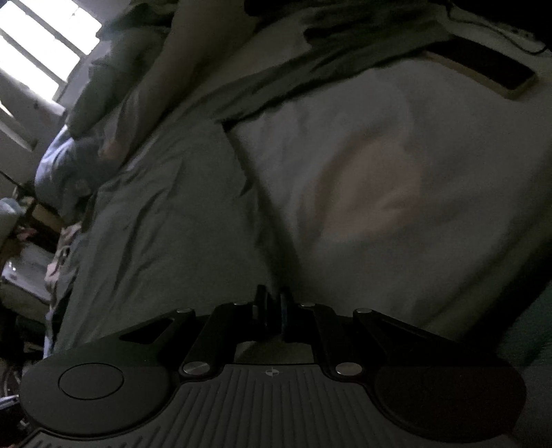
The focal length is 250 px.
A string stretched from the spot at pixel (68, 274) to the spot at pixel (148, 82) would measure 602 millimeters.
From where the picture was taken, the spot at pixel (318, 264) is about 191 millimeters away.
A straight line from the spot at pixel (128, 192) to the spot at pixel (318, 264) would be 483 millimeters long.
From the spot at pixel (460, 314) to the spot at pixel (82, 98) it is 1075 millimeters.
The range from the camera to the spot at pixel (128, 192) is 508 millimeters.
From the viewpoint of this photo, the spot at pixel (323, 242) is 197 millimeters away.
